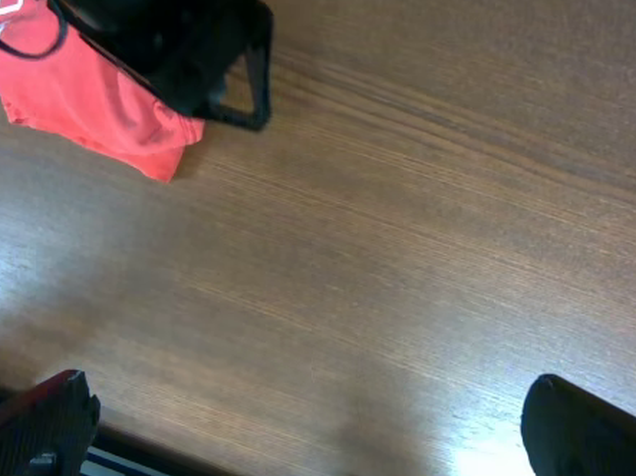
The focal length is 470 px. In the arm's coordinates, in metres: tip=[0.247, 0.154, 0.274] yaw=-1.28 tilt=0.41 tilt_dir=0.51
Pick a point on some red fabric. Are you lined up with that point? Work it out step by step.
Red fabric: at (71, 98)
Going straight down, the gripper lands at: (342, 260)
Offset right in the picture ≈ -0.201 m
Offset up in the picture ≈ 0.123 m
Picture right, in the arm's axes = (cos(yaw), sin(yaw)) = (cos(-1.28), sin(-1.28)) = (0.287, -0.958)
Picture up, in the arm's axes = (-sin(yaw), cos(yaw)) = (0.958, 0.287)
Move = offset right · picture right + offset up · picture up = -0.201 · (0.287, -0.958) + 0.123 · (0.958, 0.287) = (0.060, 0.228) m
Target = tip + move = (0.247, 0.154) + (0.060, 0.228) = (0.307, 0.382) m
Distance to move = √(0.060² + 0.228²) = 0.236 m
Lined up (within 0.02 m)? 0.236 ≥ 0.02, so no
